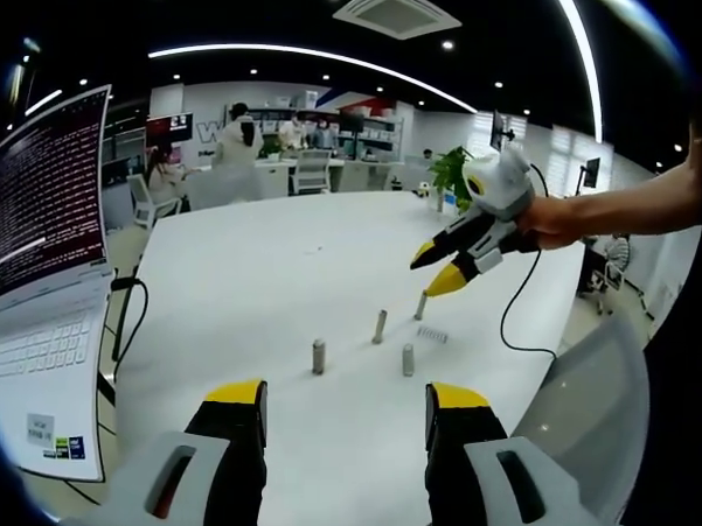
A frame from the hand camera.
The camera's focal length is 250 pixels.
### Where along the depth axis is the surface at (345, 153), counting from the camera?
4.144m

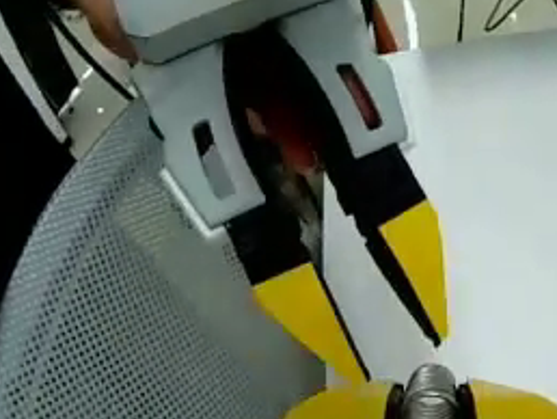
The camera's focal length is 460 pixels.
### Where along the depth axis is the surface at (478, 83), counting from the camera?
0.412m

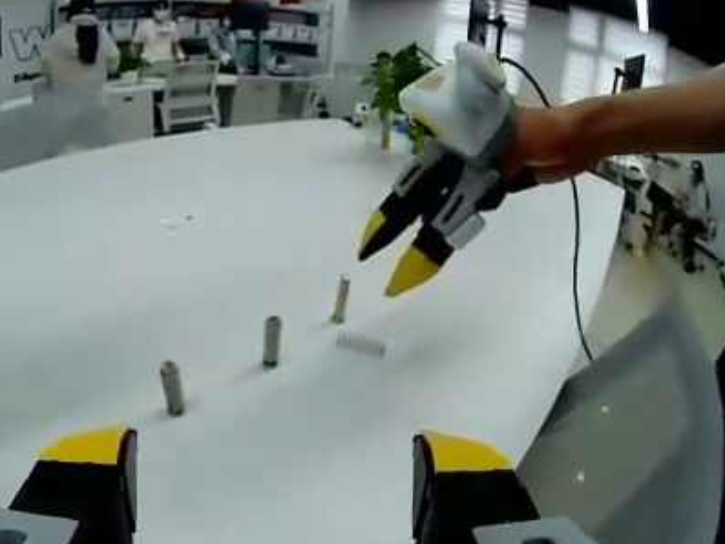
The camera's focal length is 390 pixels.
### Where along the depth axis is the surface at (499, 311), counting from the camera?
0.514m

